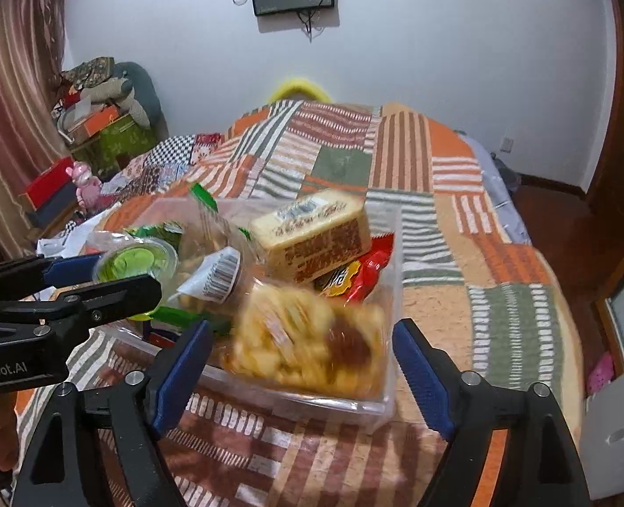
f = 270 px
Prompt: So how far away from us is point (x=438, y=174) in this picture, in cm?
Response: 47.1

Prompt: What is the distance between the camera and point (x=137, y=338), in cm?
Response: 14.3

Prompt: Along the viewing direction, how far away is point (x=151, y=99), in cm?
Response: 124.0

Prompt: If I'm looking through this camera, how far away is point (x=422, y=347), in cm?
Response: 8.8

